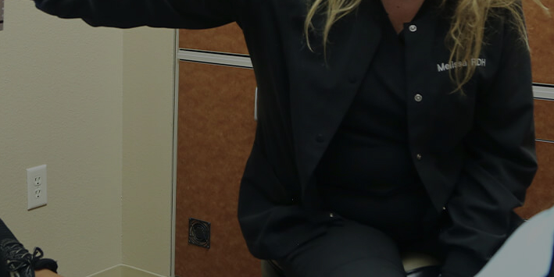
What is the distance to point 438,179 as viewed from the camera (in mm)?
1808

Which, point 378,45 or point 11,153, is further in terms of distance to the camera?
point 11,153

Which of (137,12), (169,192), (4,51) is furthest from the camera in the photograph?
(169,192)

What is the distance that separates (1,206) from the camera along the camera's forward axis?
2664 mm

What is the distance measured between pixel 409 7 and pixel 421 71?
0.14 meters

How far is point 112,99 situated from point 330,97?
1.43m

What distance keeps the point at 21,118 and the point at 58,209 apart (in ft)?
1.15

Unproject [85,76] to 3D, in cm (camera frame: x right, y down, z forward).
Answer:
(-62, -20, 289)

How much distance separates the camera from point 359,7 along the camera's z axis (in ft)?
5.82

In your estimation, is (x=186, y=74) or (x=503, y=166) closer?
(x=503, y=166)

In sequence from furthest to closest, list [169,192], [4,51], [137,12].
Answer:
[169,192] > [4,51] > [137,12]

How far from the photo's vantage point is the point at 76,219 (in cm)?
295

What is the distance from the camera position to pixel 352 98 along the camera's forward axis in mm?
1764

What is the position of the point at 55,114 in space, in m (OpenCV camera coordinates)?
(-0.70, -0.08, 2.81)

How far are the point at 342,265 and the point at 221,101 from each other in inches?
50.5

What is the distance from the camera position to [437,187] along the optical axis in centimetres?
180

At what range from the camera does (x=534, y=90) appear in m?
2.41

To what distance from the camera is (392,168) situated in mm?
1797

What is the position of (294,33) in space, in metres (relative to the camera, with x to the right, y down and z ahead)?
(0.03, -0.21, 1.79)

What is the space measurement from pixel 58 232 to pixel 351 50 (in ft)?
4.85

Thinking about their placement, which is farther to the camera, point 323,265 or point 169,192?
point 169,192

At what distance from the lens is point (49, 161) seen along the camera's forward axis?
281cm

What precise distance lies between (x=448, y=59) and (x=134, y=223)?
1.65 metres
